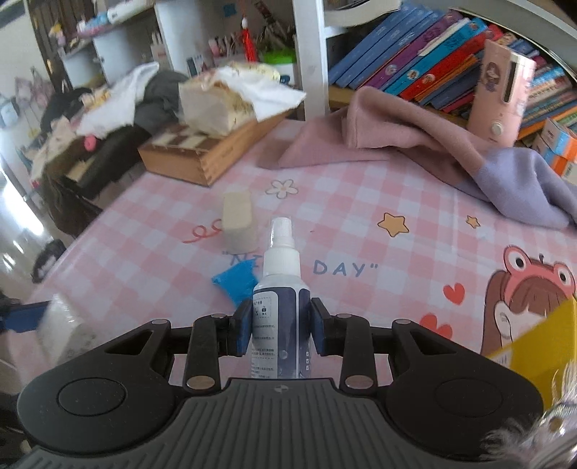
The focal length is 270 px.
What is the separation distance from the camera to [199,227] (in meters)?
0.311

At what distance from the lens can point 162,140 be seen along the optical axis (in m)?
0.375

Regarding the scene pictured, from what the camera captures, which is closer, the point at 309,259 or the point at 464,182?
the point at 309,259

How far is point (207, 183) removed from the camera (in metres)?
0.351

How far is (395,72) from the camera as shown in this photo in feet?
1.222

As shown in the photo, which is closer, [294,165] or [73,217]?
[294,165]

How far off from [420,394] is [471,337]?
0.677ft

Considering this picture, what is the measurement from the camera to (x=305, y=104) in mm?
426

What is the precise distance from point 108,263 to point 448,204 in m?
0.437

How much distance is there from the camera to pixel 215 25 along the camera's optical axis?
600 mm

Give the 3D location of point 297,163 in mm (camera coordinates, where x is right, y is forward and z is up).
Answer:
(25, 352, 102)

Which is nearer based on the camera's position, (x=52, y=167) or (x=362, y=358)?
(x=362, y=358)

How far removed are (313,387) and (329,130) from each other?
1.142ft

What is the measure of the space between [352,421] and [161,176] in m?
0.427

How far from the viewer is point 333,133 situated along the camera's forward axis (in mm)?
343

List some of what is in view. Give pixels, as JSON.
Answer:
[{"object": "yellow container", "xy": [534, 343]}]

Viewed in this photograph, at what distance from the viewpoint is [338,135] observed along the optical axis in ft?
1.124

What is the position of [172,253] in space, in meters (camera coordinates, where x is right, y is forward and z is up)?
(-0.120, 0.290, -0.015)
